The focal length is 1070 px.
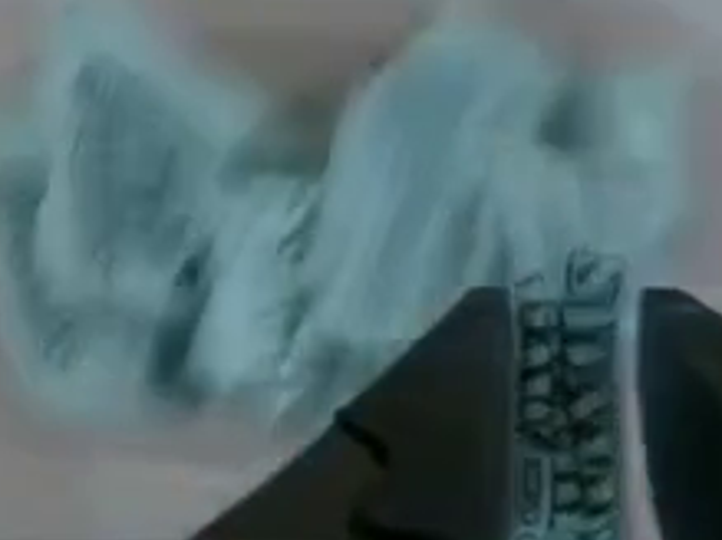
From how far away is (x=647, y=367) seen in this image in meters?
0.10

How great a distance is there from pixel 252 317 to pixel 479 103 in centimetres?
5.3

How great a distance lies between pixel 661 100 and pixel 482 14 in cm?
3.7

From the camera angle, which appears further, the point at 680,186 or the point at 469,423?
the point at 680,186

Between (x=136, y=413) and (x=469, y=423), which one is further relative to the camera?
(x=136, y=413)

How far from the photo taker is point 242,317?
183 millimetres

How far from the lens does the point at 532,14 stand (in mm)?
186

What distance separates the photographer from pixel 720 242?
0.20m

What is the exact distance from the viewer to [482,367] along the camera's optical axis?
8.5 cm

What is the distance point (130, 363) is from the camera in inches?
7.42

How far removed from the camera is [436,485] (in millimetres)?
67

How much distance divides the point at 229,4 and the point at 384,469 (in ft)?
0.44

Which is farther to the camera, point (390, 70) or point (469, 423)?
point (390, 70)

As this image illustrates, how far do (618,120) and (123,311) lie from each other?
0.296 feet

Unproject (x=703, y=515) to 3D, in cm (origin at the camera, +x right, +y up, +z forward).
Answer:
(2.7, -1.9, 8.4)

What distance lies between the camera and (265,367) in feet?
0.61

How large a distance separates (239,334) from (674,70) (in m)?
0.09

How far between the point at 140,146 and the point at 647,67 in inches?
3.61

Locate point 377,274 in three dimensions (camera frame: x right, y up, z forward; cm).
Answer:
(0.3, 0.0, 18.0)

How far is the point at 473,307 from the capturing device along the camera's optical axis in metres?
0.10

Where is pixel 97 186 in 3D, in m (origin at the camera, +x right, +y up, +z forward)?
(-0.044, 0.015, 0.185)
